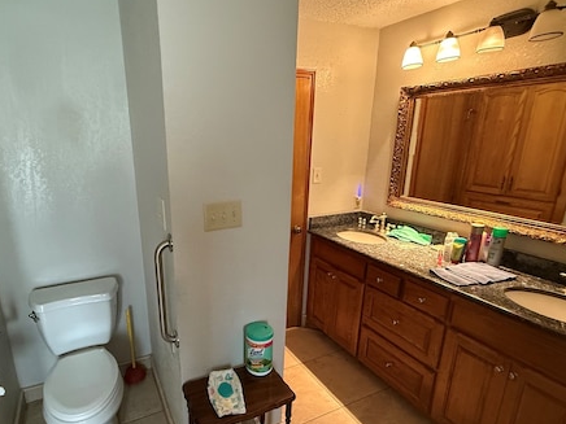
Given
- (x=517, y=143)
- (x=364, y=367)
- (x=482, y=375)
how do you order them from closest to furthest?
(x=482, y=375) → (x=517, y=143) → (x=364, y=367)

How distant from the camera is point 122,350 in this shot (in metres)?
1.98

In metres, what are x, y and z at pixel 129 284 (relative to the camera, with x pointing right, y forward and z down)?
(-1.00, 1.91, 0.47)

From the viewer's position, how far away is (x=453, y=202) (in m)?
2.25

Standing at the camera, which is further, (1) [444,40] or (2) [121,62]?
(1) [444,40]

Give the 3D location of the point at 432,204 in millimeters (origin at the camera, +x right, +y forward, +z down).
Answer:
(974, 2355, -39)

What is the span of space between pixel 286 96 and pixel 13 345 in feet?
6.70

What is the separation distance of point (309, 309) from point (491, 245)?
1310mm

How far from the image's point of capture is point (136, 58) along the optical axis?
54.1 inches

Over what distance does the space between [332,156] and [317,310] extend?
3.99ft

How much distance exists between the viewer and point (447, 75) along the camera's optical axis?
226 centimetres

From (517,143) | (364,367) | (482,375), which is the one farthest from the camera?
(364,367)

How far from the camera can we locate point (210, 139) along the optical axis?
115 cm

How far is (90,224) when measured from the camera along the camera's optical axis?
5.69 ft

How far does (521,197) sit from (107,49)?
92.9 inches

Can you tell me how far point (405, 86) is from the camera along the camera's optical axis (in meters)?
2.46

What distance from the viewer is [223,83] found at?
3.71 feet

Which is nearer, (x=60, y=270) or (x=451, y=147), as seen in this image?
(x=60, y=270)

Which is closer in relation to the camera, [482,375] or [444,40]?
[482,375]

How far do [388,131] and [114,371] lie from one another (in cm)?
242

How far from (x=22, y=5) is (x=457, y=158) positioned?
100 inches

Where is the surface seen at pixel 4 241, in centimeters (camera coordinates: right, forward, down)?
(-151, 151, 16)

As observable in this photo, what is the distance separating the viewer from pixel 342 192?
8.91 ft
